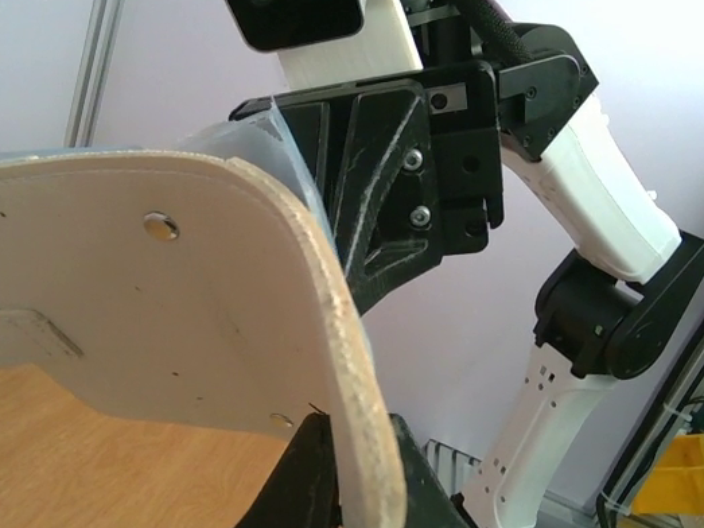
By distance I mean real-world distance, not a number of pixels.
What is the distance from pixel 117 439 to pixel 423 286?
0.468 meters

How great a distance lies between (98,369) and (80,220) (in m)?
0.063

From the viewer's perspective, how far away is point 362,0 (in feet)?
0.544

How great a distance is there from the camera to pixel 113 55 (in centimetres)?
82.1

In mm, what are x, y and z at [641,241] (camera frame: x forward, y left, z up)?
(375, -207, 16)

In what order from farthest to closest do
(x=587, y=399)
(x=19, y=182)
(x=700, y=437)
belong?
(x=700, y=437) → (x=587, y=399) → (x=19, y=182)

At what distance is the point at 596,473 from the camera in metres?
0.832

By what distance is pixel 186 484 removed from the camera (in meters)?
0.614

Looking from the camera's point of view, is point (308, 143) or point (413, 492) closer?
point (413, 492)

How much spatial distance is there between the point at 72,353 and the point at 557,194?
295 millimetres

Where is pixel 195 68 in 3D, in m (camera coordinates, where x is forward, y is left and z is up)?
(0.804, 0.241, 0.302)

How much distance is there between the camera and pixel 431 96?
18.5 centimetres

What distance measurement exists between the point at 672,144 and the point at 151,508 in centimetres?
77.8

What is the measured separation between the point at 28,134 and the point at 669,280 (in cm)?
83.7

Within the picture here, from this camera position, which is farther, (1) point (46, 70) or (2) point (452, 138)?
(1) point (46, 70)

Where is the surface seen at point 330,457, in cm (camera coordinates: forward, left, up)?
(7.8, 0.3, -2.8)

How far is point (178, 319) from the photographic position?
5.18 inches

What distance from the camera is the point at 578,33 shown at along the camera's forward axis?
67.9cm

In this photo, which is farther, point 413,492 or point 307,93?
point 307,93

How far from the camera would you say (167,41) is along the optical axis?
31.56 inches

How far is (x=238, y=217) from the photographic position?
101 millimetres

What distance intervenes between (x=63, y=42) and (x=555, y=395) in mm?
803

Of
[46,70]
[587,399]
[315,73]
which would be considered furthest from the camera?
[46,70]
